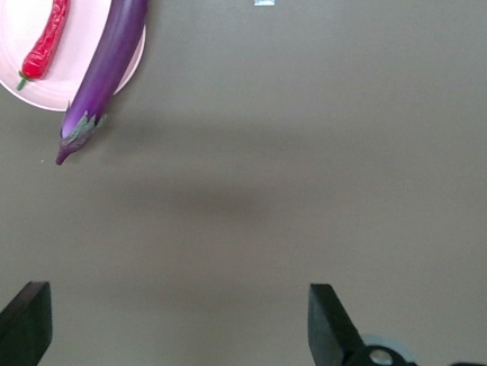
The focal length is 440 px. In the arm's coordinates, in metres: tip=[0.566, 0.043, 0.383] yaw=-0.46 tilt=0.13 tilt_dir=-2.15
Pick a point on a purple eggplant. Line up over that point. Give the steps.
Purple eggplant: pixel (117, 46)
Spot straight below the gripper: (205, 108)
Offset right in the picture ≈ -0.092 m
Offset up in the picture ≈ 0.080 m
Picture right, in the arm's axes = (cos(yaw), sin(yaw)) = (cos(-0.46), sin(-0.46)) = (0.896, -0.444)
Picture up, in the arm's axes = (-sin(yaw), cos(yaw)) = (0.444, 0.896)
Move = offset right × picture right + offset up × picture up = -0.092 × (0.896, -0.444) + 0.080 × (0.444, 0.896) = (-0.047, 0.113) m
Target = tip + move = (0.566, 0.043) + (-0.047, 0.113) = (0.519, 0.156) m
Distance to move = √((-0.047)² + 0.113²) = 0.122 m
Lined up before the move (within 0.02 m)? 0.122 ≥ 0.02, so no
